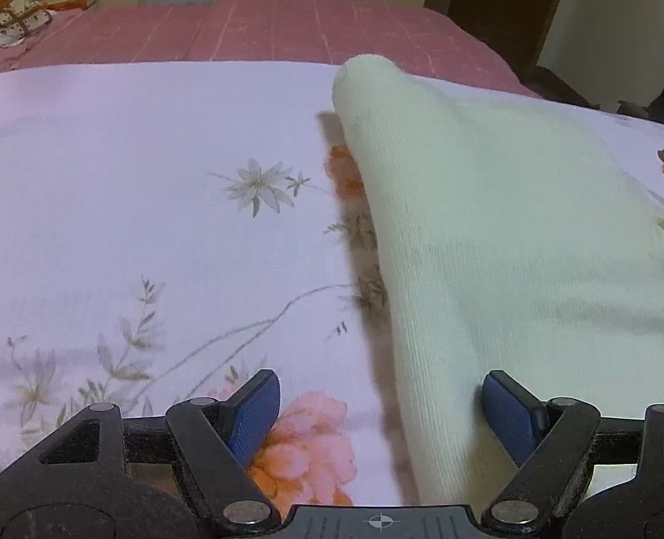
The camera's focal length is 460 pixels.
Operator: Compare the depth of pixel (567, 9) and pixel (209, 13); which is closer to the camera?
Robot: pixel (209, 13)
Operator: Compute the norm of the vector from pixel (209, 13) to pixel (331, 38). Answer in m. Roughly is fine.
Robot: 0.5
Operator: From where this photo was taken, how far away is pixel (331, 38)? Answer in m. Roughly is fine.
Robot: 1.3
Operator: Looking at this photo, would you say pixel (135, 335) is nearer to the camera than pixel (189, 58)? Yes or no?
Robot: Yes.
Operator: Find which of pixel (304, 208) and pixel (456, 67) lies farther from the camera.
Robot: pixel (456, 67)
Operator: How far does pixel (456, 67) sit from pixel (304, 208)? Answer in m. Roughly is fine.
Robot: 1.3
